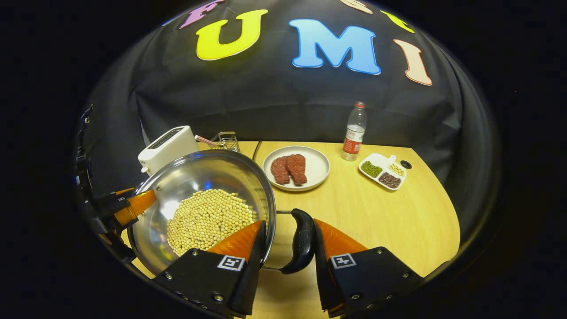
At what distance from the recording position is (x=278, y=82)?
44.4 centimetres

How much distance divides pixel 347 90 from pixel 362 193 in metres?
0.412

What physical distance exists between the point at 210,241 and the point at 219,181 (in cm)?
11.6

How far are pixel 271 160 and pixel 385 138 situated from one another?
506 mm

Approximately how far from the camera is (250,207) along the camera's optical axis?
0.191m

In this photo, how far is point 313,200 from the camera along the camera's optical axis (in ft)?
1.126

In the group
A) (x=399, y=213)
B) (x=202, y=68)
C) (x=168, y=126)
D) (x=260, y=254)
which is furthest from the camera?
(x=168, y=126)

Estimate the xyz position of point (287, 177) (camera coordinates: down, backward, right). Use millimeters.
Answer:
(47, -394, 8)

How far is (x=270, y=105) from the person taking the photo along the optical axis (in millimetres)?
504

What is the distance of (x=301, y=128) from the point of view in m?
0.552

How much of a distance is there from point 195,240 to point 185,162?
0.517 ft

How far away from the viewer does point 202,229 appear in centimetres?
16.1

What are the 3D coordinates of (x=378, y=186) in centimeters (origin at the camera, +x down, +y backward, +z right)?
(7.9, -35.4, 28.1)

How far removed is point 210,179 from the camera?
227 mm

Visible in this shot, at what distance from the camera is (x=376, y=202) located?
0.310 meters

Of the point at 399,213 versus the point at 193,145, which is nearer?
the point at 399,213

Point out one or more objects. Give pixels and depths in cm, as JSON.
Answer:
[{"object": "light wooden table", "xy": [398, 217], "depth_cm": 25.3}]

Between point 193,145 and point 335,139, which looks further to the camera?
point 335,139
